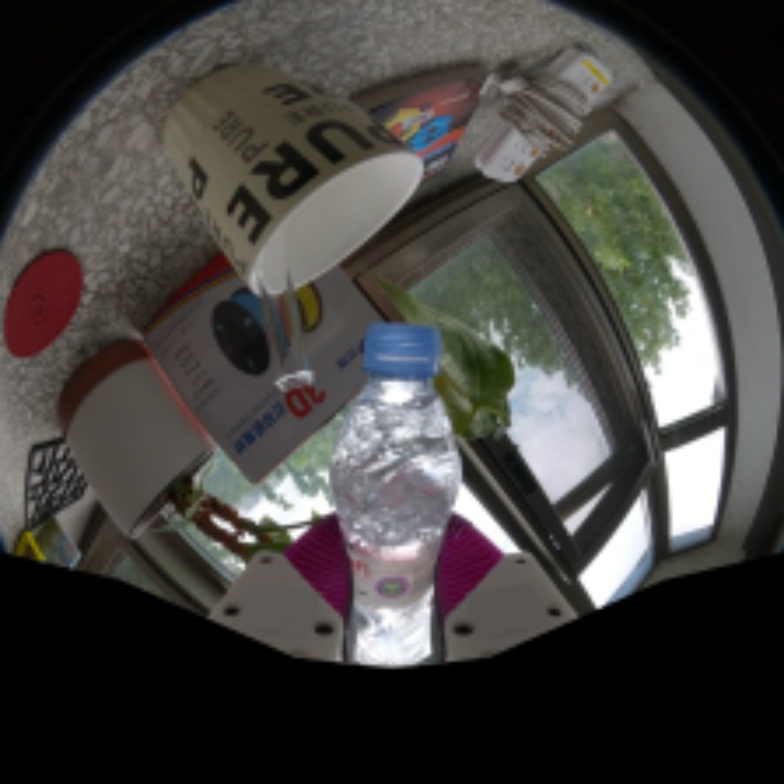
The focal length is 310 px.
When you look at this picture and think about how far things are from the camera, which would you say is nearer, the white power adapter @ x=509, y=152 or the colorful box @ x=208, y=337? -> The colorful box.
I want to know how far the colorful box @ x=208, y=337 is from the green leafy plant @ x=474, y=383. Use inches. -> 10.2 inches.
